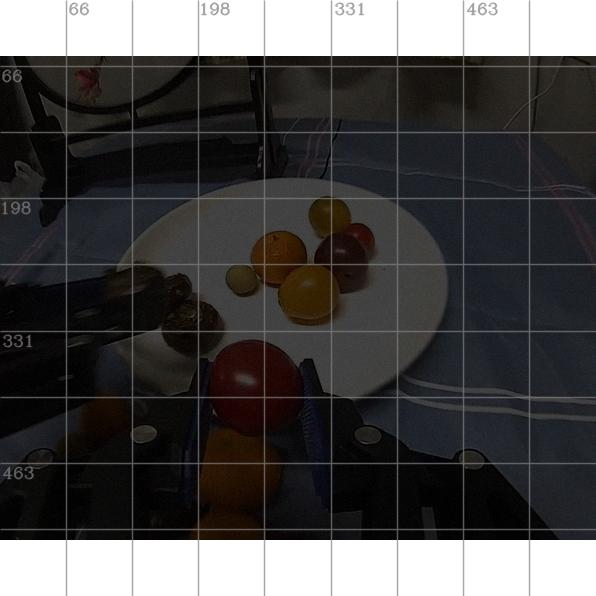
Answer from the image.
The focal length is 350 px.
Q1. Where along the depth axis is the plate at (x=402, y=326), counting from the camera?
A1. roughly 22.7 cm

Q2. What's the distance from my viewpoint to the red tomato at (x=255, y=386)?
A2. roughly 10.3 cm

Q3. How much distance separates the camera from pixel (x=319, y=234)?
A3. roughly 30.7 cm

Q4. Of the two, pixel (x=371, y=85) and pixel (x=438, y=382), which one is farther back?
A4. pixel (x=371, y=85)

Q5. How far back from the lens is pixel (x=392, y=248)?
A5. roughly 28.7 cm

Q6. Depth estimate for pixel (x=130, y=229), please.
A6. roughly 36.5 cm

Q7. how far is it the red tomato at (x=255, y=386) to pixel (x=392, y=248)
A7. roughly 21.6 cm

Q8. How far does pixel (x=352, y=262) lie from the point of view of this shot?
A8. roughly 24.4 cm

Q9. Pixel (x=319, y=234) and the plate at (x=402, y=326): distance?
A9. roughly 12.1 cm

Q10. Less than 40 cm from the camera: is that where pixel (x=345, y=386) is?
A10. yep

